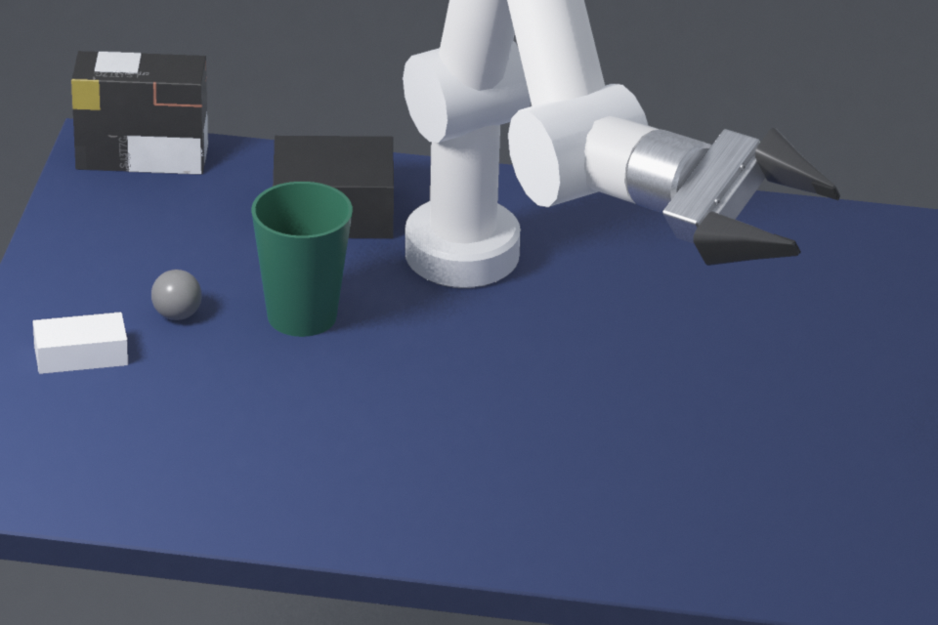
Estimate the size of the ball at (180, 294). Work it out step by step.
True size ≈ 4.2 cm
Opposite edges: (151, 294), (201, 294)
Size in pixels = 201 − 151 = 50 px
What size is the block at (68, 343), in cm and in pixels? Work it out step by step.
True size ≈ 7.4 cm
Opposite edges: (35, 347), (125, 338)
Size in pixels = √((125 − 35)² + (347 − 338)²) = 90 px
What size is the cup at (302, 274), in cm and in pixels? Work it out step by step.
True size ≈ 13.0 cm
Opposite edges: (302, 182), (302, 336)
Size in pixels = 336 − 182 = 154 px
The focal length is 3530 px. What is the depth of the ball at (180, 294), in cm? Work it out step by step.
Distance = focal length × true size ÷ size in pixels = 3530 × 4.2 ÷ 50 = 296.5 cm
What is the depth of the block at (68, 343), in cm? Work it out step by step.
Distance = focal length × true size ÷ size in pixels = 3530 × 7.4 ÷ 90 = 290.2 cm
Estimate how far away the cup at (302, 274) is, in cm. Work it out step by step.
Distance = focal length × true size ÷ size in pixels = 3530 × 13.0 ÷ 154 = 298.0 cm
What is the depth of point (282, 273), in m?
2.934
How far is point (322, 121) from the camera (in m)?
4.827
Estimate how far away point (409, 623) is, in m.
3.984
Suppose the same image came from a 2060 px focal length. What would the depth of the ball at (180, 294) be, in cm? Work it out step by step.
Distance = focal length × true size ÷ size in pixels = 2060 × 4.2 ÷ 50 = 173.0 cm
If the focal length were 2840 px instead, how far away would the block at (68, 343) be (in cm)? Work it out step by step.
Distance = focal length × true size ÷ size in pixels = 2840 × 7.4 ÷ 90 = 233.5 cm
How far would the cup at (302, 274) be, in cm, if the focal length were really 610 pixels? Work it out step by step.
Distance = focal length × true size ÷ size in pixels = 610 × 13.0 ÷ 154 = 51.5 cm
